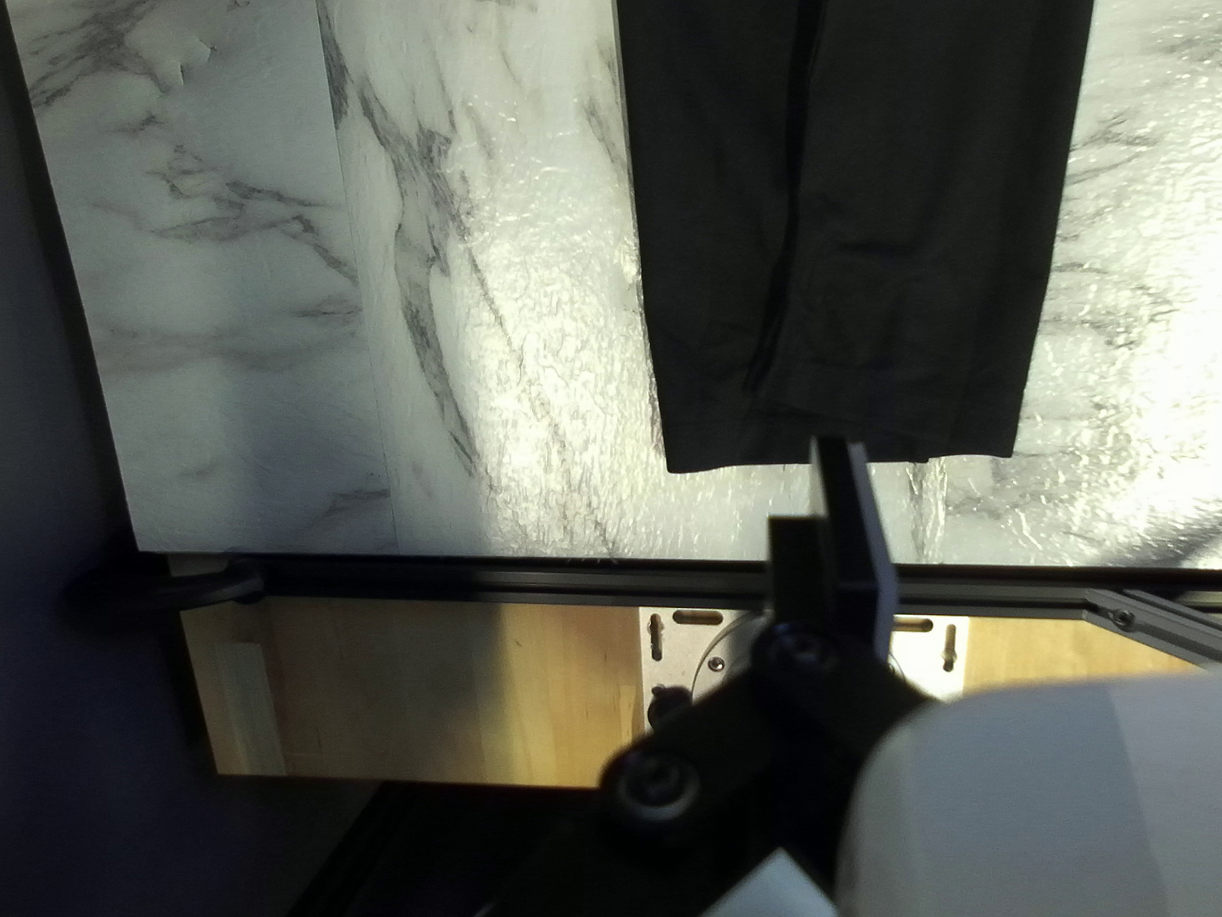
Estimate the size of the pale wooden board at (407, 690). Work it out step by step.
Actual span: about 28.0 cm
Edges: (199, 684), (638, 698)
Span in pixels = sqrt((638 - 199)^2 + (698 - 684)^2) = 439 px
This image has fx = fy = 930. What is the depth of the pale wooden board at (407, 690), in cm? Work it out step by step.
Distance = focal length * actual span / span in pixels = 930 * 28.0 / 439 = 59.3 cm
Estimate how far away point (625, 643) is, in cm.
54.8
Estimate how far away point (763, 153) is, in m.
0.441
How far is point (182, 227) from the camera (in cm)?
48.1
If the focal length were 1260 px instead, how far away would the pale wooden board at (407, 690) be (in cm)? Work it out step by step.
Distance = focal length * actual span / span in pixels = 1260 * 28.0 / 439 = 80.4 cm
